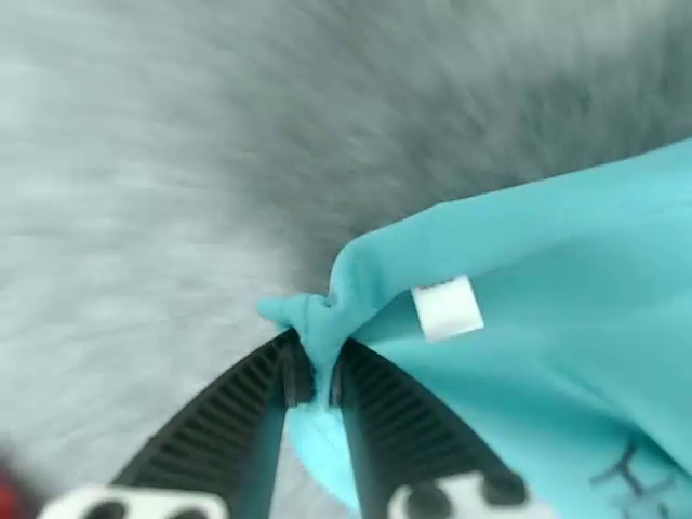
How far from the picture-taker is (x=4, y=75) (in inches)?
5.58

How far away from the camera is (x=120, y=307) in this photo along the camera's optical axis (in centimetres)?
16.3

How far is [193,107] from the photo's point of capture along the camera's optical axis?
0.454 ft

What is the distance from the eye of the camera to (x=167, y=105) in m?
0.139

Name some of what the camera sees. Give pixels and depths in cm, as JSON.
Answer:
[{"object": "teal shirt", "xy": [520, 314], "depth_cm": 13.5}]

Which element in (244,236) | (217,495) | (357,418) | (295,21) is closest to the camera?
(217,495)

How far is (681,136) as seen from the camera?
12.6 cm

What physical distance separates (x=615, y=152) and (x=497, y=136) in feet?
0.100

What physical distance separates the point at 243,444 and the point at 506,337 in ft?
0.261

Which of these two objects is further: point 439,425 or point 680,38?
point 680,38

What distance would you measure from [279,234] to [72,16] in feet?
0.267

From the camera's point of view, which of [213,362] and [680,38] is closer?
[680,38]

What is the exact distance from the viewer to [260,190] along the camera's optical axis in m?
0.144

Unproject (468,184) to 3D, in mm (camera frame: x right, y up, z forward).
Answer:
(34, 21, 136)

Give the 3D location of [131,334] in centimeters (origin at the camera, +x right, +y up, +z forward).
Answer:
(-7.2, -2.5, 16.6)

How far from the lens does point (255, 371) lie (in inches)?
4.39

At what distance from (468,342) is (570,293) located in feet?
0.098

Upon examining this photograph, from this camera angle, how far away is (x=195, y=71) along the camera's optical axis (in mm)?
135
